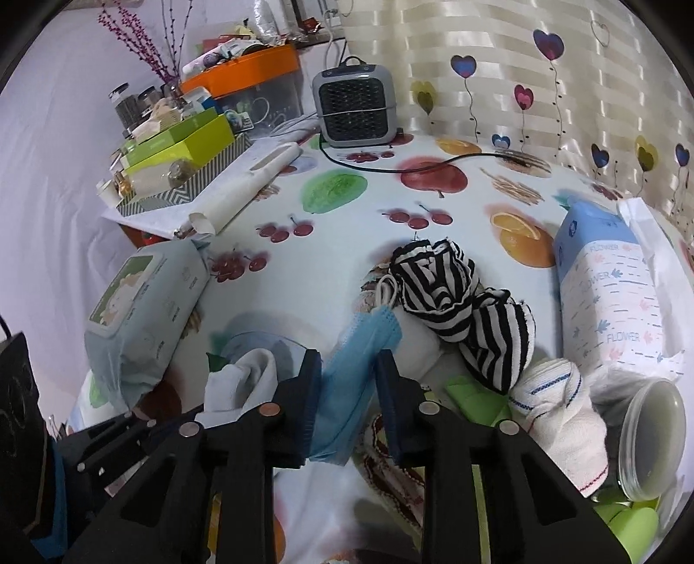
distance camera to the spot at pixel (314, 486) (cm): 12.5
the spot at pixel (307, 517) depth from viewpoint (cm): 11.3
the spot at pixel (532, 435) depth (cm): 8.6
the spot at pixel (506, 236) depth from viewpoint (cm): 21.3
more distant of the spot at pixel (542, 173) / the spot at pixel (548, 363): spot at pixel (542, 173)
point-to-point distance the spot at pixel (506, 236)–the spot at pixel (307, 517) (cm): 27.0
